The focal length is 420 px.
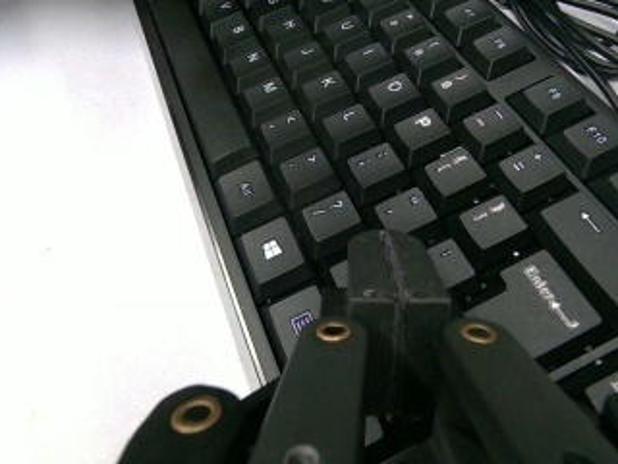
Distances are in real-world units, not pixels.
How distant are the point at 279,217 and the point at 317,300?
3.1 cm

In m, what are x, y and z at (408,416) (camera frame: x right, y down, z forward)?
(0.018, 0.034, 0.076)

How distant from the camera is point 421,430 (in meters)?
0.077

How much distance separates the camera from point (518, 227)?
0.108m

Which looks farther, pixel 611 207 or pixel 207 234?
pixel 207 234

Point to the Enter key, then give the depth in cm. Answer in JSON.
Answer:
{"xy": [551, 294], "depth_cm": 9.8}

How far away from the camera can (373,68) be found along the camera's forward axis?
0.146m

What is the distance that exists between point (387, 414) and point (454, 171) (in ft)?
0.240

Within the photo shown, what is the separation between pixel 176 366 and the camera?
13.0cm

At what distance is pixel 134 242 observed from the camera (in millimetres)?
155

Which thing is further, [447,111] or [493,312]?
[447,111]

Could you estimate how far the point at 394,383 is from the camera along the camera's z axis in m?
0.073

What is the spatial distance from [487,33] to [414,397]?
0.420 ft

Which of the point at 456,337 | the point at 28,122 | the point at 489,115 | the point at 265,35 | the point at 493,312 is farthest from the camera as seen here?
the point at 28,122

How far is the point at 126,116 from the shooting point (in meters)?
0.187

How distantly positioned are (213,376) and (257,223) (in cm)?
4.7

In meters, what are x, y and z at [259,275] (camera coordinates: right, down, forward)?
(-0.013, 0.012, 0.119)

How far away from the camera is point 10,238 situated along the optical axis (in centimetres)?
16.6
